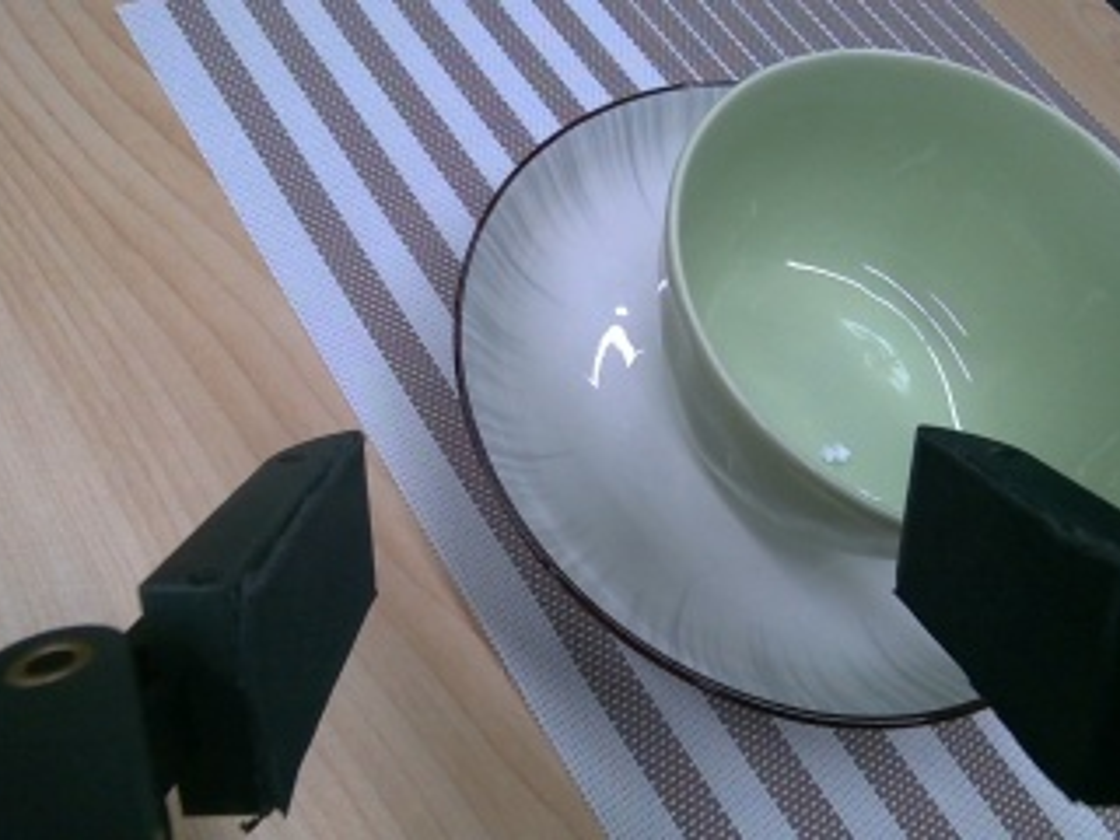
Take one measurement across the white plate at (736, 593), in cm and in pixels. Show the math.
True size ≈ 15.4 cm
Edge pixels: (549, 143), (786, 712)
Apparent size = √((786 - 549)² + (712 - 143)²) = 616 px
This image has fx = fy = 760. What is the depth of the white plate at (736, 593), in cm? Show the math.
Distance = focal length · true size / apparent size = 760 · 15.4 / 616 = 19.0 cm
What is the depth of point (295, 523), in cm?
7.4
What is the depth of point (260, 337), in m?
0.21
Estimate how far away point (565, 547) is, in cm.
17.2
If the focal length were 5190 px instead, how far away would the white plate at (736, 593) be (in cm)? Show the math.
Distance = focal length · true size / apparent size = 5190 · 15.4 / 616 = 129.8 cm
